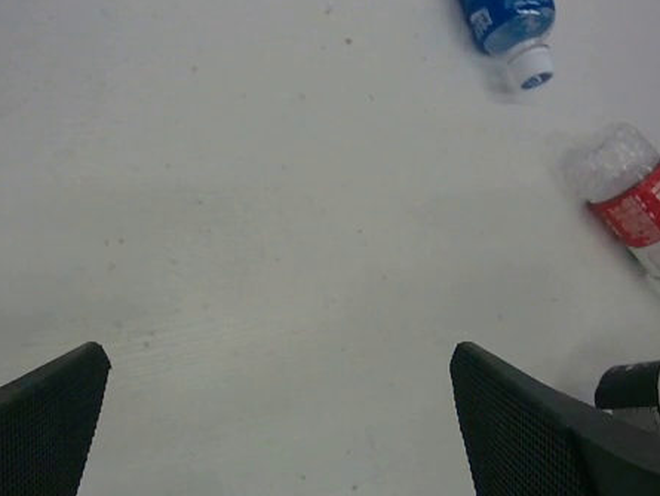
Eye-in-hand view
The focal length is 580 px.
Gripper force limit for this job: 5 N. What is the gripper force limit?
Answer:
5 N
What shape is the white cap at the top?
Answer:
The white cap is a short cylinder with a round end.
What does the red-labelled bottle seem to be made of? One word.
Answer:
Plastic
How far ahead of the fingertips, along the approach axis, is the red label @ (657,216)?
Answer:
Roughly 263 millimeters ahead of the tips.
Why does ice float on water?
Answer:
Ice floats because it is less dense than liquid water.
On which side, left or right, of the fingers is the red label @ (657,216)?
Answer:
Going by the photo, right.
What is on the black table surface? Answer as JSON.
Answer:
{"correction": "the surface is not black, it is whitish", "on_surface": ["bottle with a blue label", "bottle with a red label", "partly visible dark object"]}
